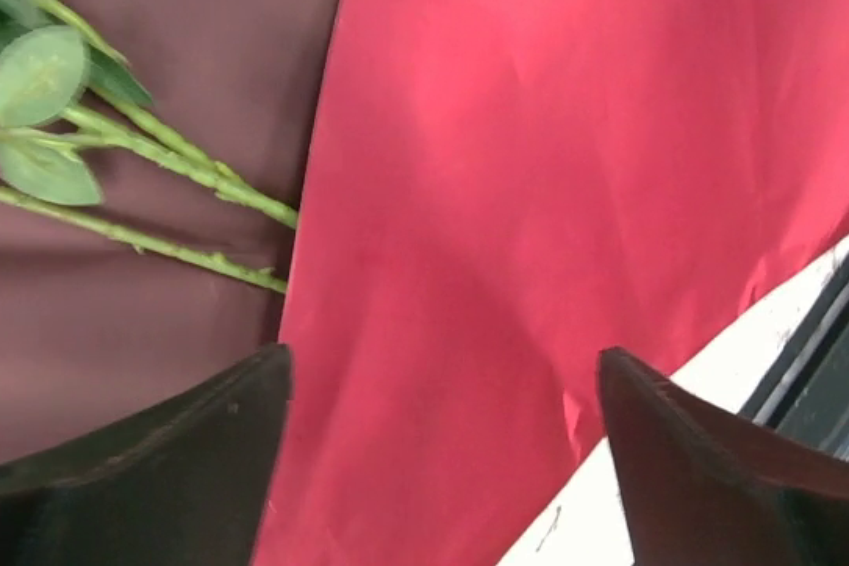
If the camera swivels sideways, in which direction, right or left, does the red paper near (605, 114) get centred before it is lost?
Right.
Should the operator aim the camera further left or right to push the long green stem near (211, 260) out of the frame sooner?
Right.
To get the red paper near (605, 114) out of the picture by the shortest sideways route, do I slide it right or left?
Right.
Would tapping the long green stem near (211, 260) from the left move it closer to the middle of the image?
Yes.
